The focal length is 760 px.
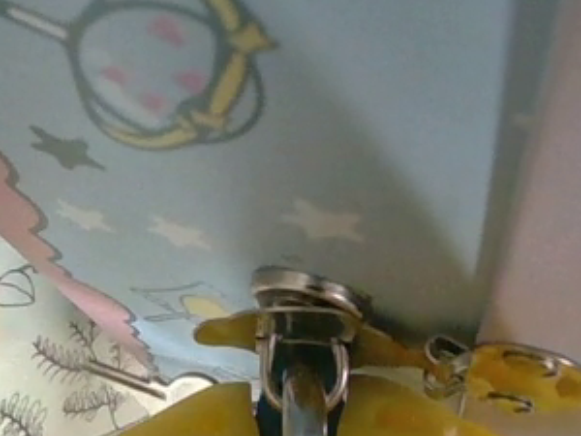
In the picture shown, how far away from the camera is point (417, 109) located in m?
0.052

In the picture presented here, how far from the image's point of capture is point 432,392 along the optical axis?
0.089m

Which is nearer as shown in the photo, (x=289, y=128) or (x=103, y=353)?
(x=289, y=128)

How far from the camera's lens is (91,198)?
75 millimetres

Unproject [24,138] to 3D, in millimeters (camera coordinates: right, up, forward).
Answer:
(-24, 7, 68)

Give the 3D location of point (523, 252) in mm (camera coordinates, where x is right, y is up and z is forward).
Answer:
(20, -3, 64)

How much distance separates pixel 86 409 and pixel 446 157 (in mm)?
126

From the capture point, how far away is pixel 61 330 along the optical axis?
142 mm

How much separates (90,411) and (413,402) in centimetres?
9.5

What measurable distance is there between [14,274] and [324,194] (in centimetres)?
7.6

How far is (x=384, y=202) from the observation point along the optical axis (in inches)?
2.47

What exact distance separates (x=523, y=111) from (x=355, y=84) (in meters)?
0.011

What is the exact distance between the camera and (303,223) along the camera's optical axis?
6.9 cm

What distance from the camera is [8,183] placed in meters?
0.078

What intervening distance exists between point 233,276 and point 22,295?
58 mm

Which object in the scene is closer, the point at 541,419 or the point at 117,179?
the point at 117,179

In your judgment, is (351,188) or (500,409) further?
(500,409)

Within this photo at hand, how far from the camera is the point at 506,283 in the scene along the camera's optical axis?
0.069 meters

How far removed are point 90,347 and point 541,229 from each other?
11.3cm

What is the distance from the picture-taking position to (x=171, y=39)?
2.01 inches

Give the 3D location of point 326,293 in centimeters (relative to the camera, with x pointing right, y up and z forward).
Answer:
(0.4, -0.7, 7.8)

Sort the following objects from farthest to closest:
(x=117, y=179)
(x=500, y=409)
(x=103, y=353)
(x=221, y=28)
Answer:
(x=103, y=353)
(x=500, y=409)
(x=117, y=179)
(x=221, y=28)

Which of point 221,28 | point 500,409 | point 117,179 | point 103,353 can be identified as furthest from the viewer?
point 103,353
